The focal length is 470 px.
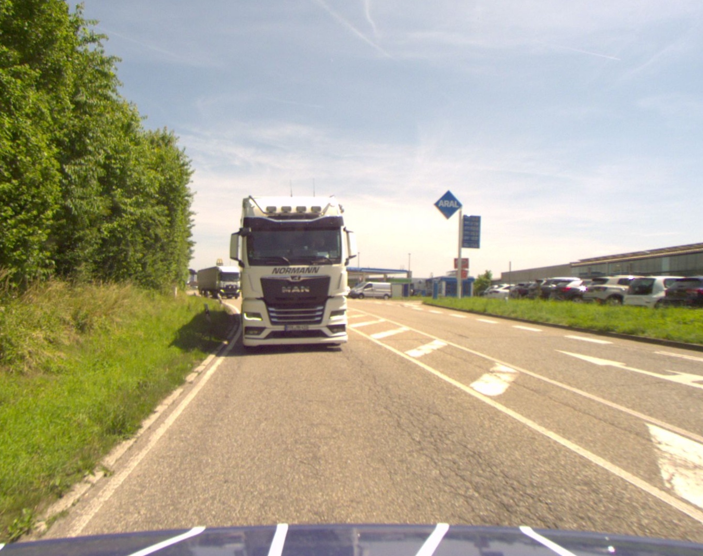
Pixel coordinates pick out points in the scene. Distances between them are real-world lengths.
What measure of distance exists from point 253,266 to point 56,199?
428 cm

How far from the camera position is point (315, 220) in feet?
39.9

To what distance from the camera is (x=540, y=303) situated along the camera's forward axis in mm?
26566

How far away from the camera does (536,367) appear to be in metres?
9.84

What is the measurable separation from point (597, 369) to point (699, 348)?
3.09 m

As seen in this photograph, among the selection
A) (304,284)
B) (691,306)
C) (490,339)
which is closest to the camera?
(304,284)

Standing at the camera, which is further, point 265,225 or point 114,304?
point 114,304

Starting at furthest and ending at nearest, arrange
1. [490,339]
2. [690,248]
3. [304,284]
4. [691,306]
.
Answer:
[690,248] → [691,306] → [490,339] → [304,284]

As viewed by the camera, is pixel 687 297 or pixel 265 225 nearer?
pixel 265 225

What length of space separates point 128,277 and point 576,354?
50.2ft

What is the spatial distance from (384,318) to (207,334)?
10211 millimetres

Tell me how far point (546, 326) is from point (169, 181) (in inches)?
645

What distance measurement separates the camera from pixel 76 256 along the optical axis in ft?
41.5

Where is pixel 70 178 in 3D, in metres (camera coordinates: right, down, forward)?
(-6.61, -2.32, 10.27)

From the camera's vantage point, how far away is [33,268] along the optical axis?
9567mm

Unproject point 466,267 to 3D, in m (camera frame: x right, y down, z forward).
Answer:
(8.07, -0.72, 36.77)

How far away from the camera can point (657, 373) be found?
9.47 meters

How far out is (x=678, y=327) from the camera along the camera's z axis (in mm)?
14729

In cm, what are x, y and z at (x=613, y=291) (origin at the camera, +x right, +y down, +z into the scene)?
(1068, 59, 2176)

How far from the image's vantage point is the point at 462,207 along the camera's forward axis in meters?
34.9

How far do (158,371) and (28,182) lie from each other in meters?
4.32

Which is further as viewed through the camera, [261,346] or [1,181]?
[261,346]

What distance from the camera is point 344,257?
486 inches
